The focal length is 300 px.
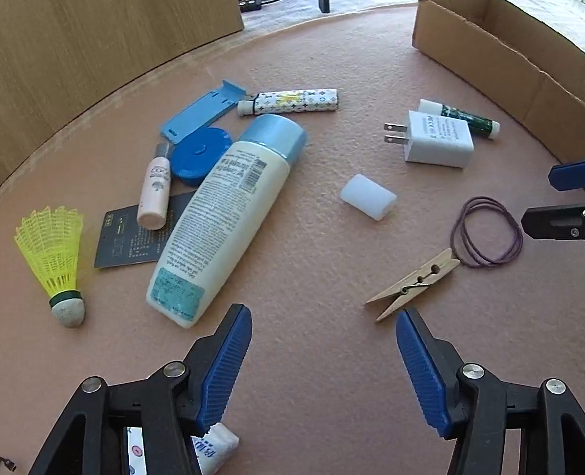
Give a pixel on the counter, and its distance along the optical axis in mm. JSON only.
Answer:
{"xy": [323, 362], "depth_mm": 150}

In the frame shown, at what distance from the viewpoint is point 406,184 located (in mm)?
191

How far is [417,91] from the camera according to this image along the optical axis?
0.232 meters

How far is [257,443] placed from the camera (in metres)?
0.134

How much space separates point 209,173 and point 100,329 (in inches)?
5.18

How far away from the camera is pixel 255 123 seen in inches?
7.66

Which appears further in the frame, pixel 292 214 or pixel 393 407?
pixel 292 214

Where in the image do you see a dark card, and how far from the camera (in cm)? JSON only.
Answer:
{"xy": [131, 235], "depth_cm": 19.8}

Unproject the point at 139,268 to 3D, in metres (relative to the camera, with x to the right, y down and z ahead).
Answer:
(-0.105, 0.022, 0.187)

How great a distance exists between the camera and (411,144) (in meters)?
0.182

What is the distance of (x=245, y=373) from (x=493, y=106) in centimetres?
30.0

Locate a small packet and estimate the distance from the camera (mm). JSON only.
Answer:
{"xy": [221, 450], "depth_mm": 114}

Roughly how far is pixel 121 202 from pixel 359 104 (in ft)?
0.693

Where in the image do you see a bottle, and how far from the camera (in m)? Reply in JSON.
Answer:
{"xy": [224, 219], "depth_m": 0.165}

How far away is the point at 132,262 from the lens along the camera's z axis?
0.614 ft

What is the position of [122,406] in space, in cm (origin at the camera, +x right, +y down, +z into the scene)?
(-5.0, 4.8, 6.7)

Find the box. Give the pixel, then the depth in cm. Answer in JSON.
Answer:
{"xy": [518, 63], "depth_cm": 16.4}

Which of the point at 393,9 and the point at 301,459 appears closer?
the point at 301,459

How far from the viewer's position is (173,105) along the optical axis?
260 millimetres

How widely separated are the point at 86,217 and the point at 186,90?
158 mm

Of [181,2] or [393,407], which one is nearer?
[393,407]

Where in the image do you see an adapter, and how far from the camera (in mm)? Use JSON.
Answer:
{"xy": [439, 139], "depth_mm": 177}

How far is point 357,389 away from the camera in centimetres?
14.1
